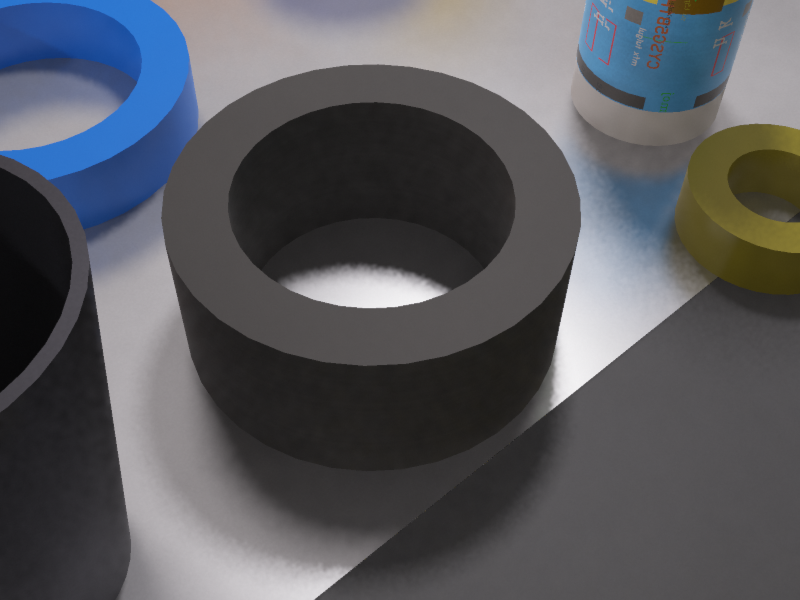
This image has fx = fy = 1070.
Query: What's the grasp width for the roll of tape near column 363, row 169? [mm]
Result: Roughly 106 mm
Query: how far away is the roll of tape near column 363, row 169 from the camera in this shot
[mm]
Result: Roughly 327 mm
